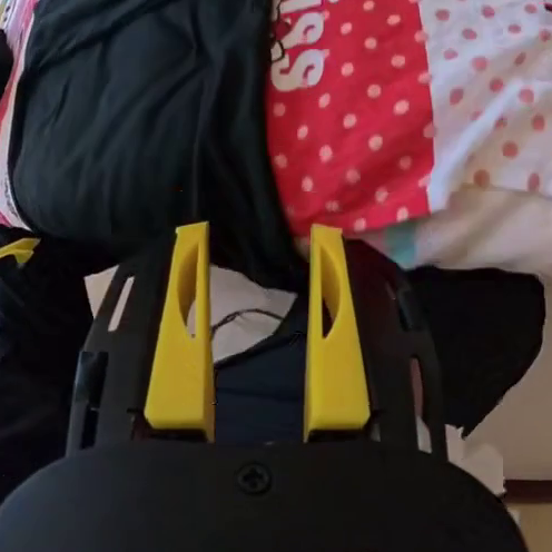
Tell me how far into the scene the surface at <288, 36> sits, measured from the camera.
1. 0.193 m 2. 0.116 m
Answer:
1. 0.193 m
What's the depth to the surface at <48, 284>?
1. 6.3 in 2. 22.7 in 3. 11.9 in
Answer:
2. 22.7 in
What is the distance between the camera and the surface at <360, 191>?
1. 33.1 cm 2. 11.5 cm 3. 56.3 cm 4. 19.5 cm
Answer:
4. 19.5 cm
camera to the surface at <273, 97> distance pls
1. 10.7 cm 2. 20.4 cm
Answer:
2. 20.4 cm
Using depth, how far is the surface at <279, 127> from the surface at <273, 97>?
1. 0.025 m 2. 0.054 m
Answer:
1. 0.025 m
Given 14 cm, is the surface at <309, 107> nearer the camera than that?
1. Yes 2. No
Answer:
2. No
